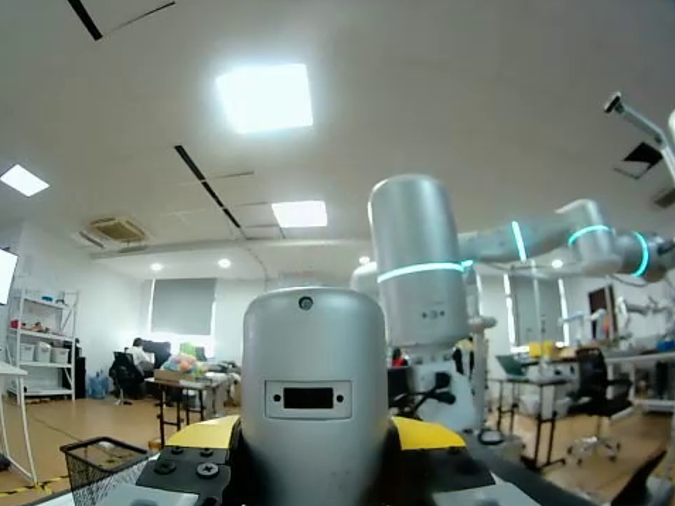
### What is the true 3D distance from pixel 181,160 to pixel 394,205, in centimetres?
Approximately 267.8 centimetres.

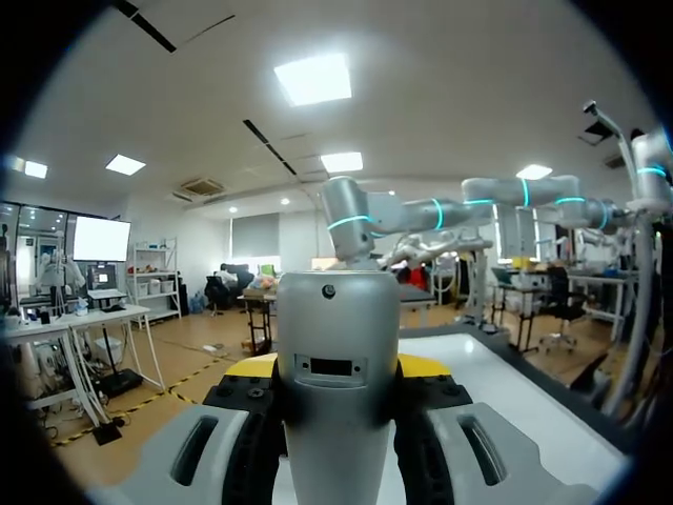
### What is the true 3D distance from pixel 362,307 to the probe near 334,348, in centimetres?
Approximately 1.7 centimetres.

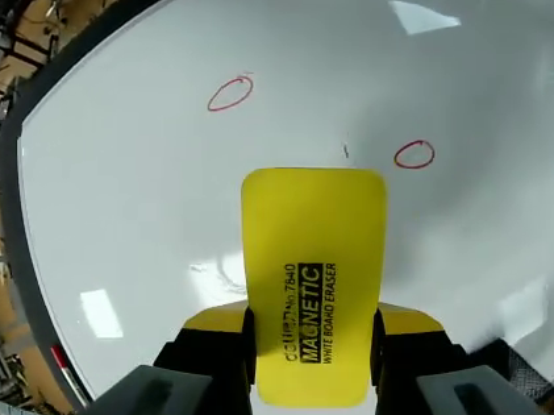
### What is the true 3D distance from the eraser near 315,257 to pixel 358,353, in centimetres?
Approximately 4.1 centimetres.

